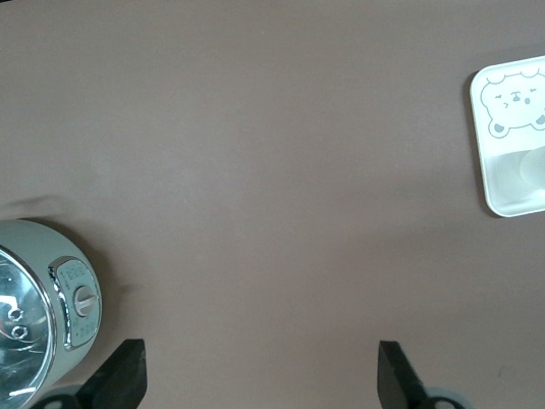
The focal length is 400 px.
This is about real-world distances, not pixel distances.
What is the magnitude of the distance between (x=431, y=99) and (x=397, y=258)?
240mm

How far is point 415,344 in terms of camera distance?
1.946ft

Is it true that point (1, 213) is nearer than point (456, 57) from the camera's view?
No

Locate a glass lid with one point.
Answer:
(8, 320)

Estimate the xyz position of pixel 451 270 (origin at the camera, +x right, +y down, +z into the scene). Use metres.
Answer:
(0.272, 0.100, 0.585)

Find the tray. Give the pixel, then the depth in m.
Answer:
[496, 189], 0.573 m

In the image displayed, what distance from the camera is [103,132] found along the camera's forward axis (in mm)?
599

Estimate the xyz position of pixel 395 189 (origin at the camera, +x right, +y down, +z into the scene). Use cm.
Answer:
(18.4, -2.3, 58.3)

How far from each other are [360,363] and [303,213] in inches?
9.78

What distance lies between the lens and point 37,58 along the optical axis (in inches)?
23.54

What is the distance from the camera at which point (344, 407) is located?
23.74 inches

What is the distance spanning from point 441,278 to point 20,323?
23.61 inches

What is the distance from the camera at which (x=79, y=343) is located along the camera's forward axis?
20.92 inches

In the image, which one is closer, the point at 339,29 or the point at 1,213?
the point at 339,29

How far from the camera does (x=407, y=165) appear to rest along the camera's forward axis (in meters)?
0.580

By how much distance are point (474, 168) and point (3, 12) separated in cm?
73.2

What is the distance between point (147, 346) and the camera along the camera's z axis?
2.015 feet

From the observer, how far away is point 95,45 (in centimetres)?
59.3
